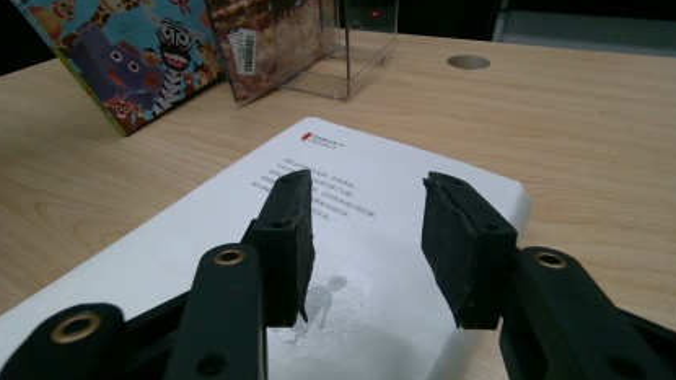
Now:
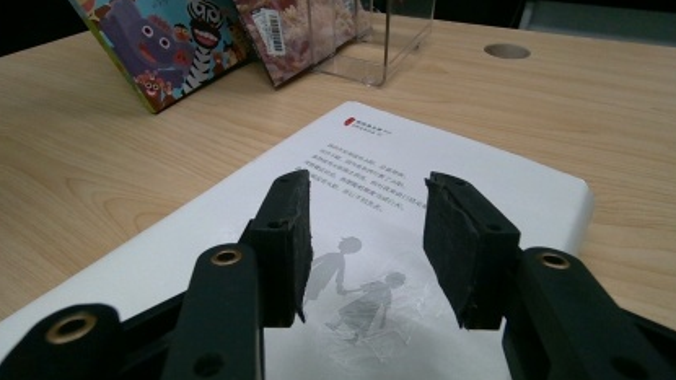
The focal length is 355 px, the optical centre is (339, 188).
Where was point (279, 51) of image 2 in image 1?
[248, 71]
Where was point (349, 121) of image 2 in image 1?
[306, 136]
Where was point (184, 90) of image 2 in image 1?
[155, 111]
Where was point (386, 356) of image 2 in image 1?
[323, 353]
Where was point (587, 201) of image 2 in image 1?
[521, 201]
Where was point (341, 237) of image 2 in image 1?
hidden
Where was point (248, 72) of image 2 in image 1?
[220, 91]
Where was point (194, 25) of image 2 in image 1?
[163, 48]
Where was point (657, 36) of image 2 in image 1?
[622, 41]
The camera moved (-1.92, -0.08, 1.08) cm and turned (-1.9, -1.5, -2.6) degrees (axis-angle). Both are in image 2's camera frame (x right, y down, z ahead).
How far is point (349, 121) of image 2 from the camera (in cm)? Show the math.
Match in image 1: (306, 136)
Lens distortion: small
With the camera's turn undone = (306, 136) rotated by (1.9, 1.5, 2.6) degrees = (318, 123)
Shift in x = 318 - 349 = -31 px
Pixels from centre = 318 - 339 = -21 px
Depth = (focal length * move right - pixels from centre * move ahead) / shift = (355 * (-1.92) - (-21) * 1.08) / (-31) = (-681.6 - (-22.68)) / (-31) = -658.92 / (-31) = 21.3 cm
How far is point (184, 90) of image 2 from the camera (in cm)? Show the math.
Match in image 1: (155, 111)
Lens distortion: small
With the camera's turn undone = (155, 111) rotated by (1.9, 1.5, 2.6) degrees = (169, 92)
Shift in x = 169 - 184 = -15 px
Pixels from centre = 169 - 339 = -170 px
Depth = (focal length * move right - pixels from centre * move ahead) / shift = (355 * (-1.92) - (-170) * 1.08) / (-15) = (-681.6 - (-183.6)) / (-15) = -498 / (-15) = 33.2 cm
